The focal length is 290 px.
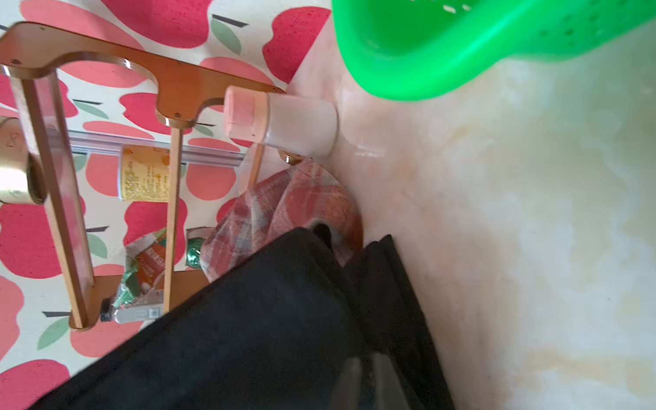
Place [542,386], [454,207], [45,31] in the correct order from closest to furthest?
[542,386] → [454,207] → [45,31]

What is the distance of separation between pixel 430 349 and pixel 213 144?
79.2cm

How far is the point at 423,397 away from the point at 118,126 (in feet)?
2.697

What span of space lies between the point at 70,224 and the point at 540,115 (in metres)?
0.619

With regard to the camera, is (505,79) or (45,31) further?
(45,31)

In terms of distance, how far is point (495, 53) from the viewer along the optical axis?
0.219ft

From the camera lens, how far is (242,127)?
0.305 m

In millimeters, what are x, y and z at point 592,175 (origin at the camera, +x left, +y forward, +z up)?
(-119, 118, 12)

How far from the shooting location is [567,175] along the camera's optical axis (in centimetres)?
12.7

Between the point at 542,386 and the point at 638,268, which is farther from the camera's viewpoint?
the point at 542,386

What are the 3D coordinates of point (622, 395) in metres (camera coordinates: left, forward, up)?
(-0.120, 0.105, -0.073)

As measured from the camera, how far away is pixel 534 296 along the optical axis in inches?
5.42

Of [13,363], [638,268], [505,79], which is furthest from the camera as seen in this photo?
[13,363]

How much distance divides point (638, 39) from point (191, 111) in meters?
0.399

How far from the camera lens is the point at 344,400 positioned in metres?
0.074

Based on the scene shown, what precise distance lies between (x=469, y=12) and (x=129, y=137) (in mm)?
880

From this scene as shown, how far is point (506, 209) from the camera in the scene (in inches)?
6.05

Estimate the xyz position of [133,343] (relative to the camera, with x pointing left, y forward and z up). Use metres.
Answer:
(0.076, 0.126, -0.052)

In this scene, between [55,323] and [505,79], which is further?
[55,323]

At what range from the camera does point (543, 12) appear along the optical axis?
0.056 meters

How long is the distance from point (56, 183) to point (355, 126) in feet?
1.335

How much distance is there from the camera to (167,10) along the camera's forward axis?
1.395 feet

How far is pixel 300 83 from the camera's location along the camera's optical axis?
456 millimetres
